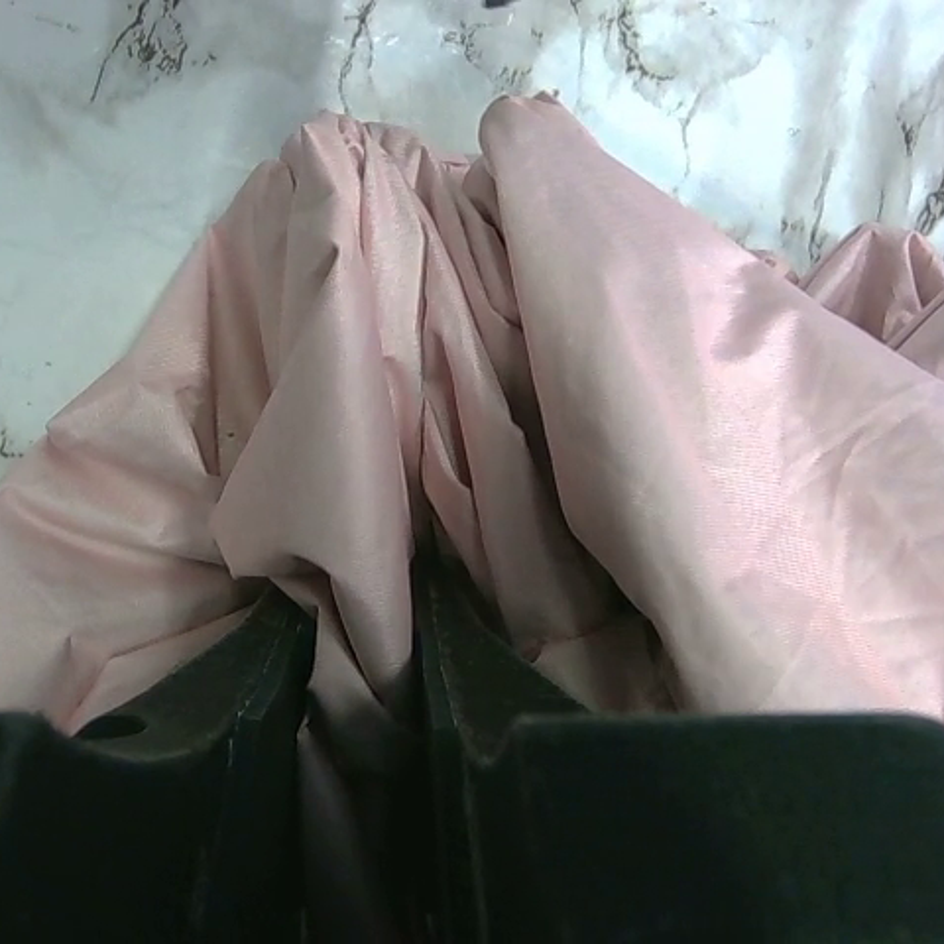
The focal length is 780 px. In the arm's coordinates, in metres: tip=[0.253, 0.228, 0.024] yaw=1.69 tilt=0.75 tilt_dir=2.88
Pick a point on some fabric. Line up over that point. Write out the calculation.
Fabric: at (506, 358)
Where the gripper would land: (347, 556)
Offset right in the picture ≈ 0.005 m
Offset up in the picture ≈ 0.043 m
Picture right, in the arm's axes = (cos(yaw), sin(yaw)) = (cos(1.69), sin(1.69)) = (-0.119, 0.993)
Picture up, in the arm's axes = (-sin(yaw), cos(yaw)) = (-0.993, -0.119)
Move = offset right × picture right + offset up × picture up = 0.005 × (-0.119, 0.993) + 0.043 × (-0.993, -0.119) = (-0.043, 0.000) m
Goal = tip + move = (0.253, 0.228) + (-0.043, 0.000) = (0.210, 0.228) m
Distance to move = √((-0.043)² + 0.000²) = 0.043 m
Lined up already (within 0.02 m)? 0.043 ≥ 0.02, so no
